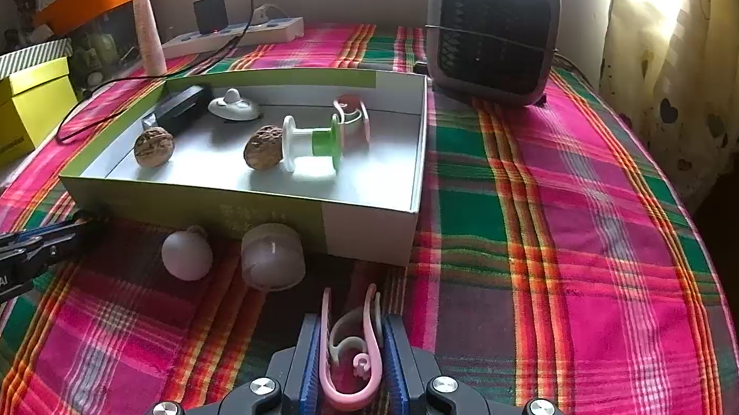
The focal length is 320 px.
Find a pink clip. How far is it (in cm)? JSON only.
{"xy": [367, 361], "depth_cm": 10.8}
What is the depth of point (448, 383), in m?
0.077
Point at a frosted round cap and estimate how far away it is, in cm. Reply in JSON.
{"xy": [271, 247], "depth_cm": 12.6}
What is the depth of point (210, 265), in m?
0.144
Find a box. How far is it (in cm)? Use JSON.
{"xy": [358, 212], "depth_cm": 12.5}
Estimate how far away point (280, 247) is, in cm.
12.7
